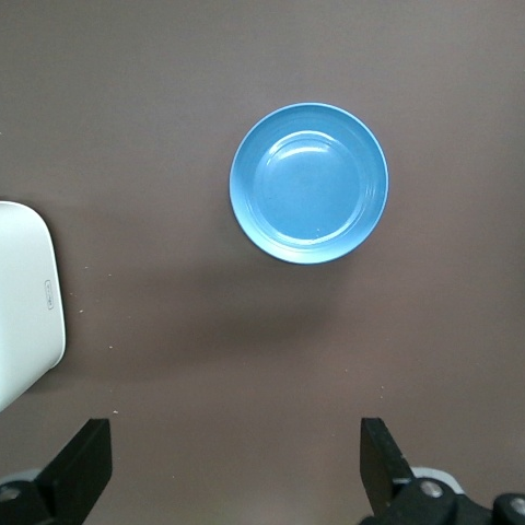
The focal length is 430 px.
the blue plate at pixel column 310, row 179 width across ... 19.7 cm.
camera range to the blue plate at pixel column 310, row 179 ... 54.4 cm.
